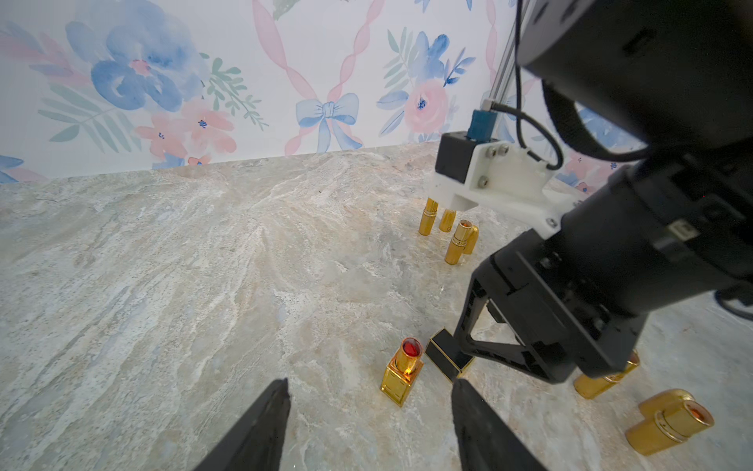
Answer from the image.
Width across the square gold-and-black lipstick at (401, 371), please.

My estimate is 23 mm.

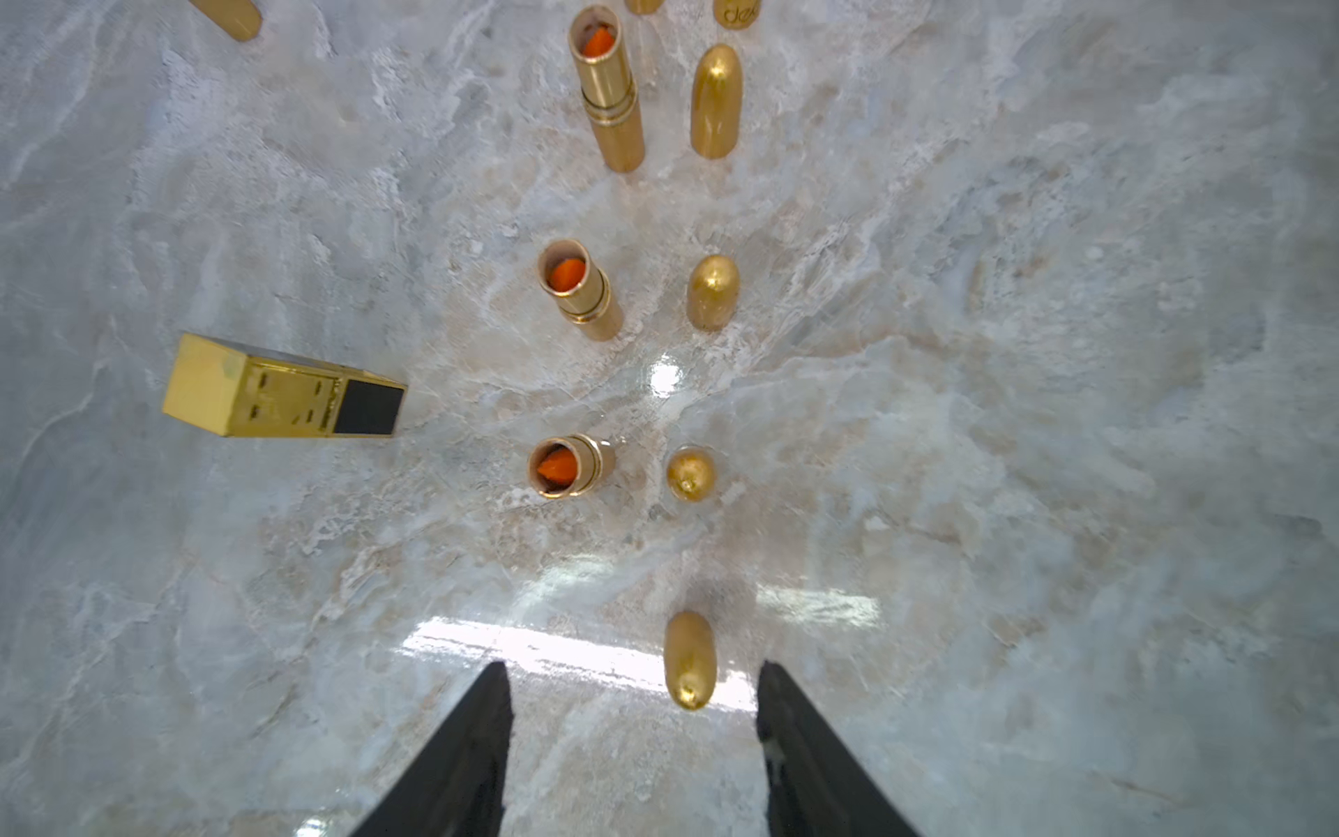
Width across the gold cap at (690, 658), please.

My estimate is 18 mm.

